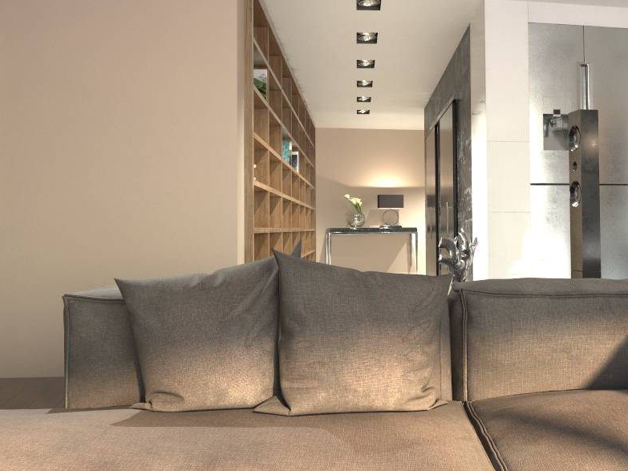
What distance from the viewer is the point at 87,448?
1466 mm

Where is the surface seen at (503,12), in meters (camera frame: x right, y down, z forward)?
(1.36, -1.61, 4.91)

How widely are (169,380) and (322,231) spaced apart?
32.2ft

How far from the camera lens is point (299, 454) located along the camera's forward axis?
138 centimetres

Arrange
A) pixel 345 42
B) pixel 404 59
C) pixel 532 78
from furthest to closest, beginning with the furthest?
1. pixel 404 59
2. pixel 345 42
3. pixel 532 78

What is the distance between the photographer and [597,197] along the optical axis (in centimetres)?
242

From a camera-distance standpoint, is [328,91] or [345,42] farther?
[328,91]

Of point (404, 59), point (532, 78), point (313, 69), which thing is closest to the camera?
point (532, 78)

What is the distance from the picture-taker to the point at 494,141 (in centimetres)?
491

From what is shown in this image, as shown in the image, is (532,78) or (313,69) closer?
(532,78)

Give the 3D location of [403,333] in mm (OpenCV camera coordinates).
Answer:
(216, 238, 1712)

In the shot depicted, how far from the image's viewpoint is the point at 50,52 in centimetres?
439

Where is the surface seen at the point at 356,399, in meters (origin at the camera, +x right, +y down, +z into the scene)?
(0.10, 0.38, 1.64)

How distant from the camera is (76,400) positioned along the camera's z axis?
6.50ft

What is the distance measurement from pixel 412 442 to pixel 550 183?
391cm

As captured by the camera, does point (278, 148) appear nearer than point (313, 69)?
Yes

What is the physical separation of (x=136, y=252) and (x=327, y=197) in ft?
24.0

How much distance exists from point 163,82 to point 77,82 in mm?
498

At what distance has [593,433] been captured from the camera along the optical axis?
137cm

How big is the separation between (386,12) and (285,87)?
2239 mm

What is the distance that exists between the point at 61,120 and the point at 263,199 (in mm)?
1643

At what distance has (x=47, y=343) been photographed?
4401 mm

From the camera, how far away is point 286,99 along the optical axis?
6.92 meters
